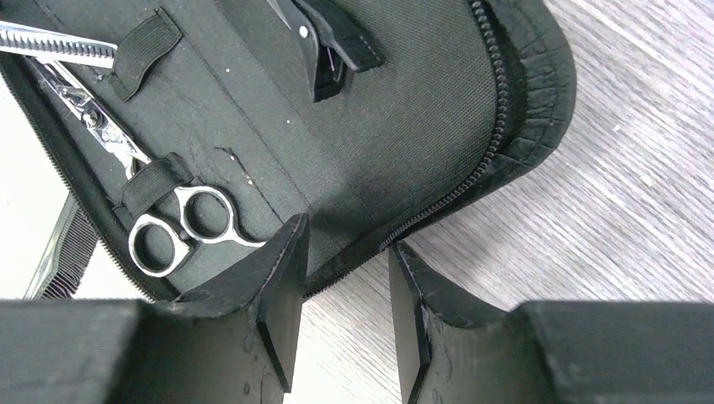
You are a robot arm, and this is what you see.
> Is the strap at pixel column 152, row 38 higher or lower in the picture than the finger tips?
The strap at pixel column 152, row 38 is higher in the picture.
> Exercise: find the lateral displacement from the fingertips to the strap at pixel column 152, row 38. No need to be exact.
That's 9 cm to the left.
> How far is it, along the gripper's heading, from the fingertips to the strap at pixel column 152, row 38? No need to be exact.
Approx. 7 cm.
